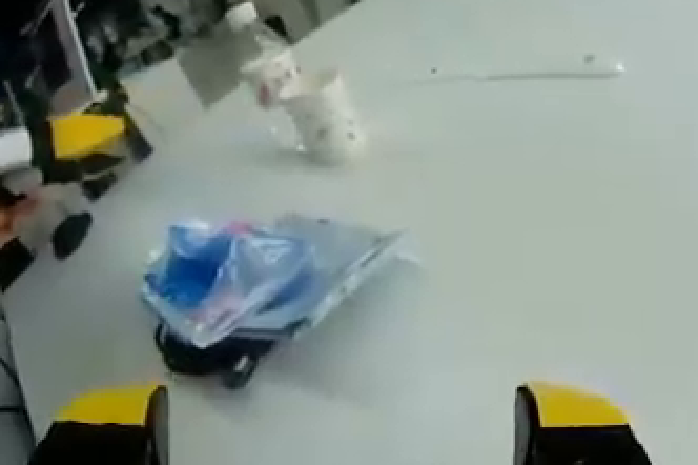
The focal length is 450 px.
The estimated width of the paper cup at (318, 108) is 0.058 m.
